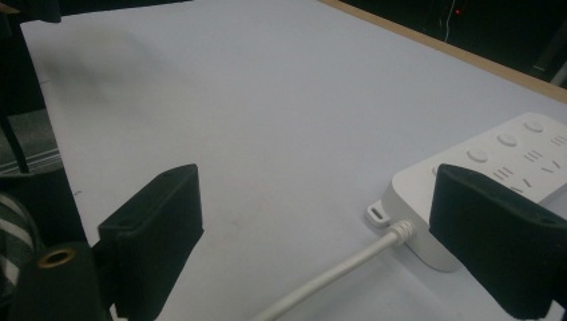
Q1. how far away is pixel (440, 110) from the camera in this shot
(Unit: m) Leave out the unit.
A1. 0.327

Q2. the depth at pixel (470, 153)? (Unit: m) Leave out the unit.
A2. 0.226

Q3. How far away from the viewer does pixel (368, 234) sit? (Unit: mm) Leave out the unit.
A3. 206

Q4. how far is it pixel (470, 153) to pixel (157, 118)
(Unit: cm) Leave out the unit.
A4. 28.3

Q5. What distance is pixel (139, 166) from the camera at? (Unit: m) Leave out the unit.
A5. 0.242

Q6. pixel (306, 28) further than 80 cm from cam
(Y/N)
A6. N

